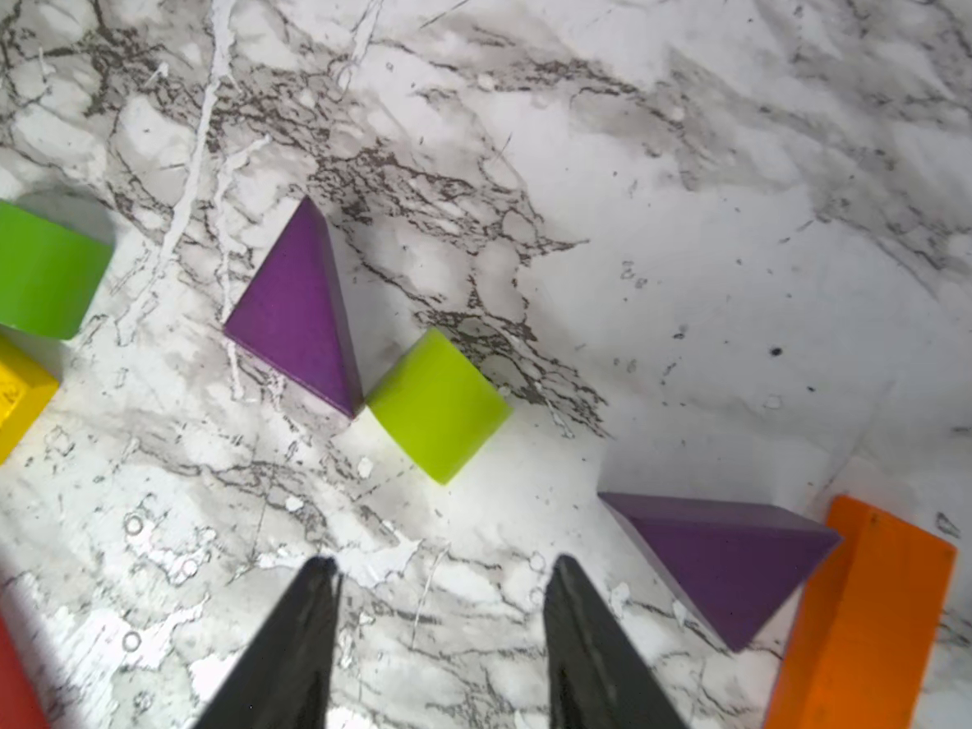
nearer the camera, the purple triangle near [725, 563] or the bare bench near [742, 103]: purple triangle
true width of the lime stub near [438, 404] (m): 0.033
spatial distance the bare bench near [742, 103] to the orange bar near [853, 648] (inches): 6.2
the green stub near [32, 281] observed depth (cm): 15.9
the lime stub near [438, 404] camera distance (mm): 157
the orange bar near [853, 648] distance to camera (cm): 15.6
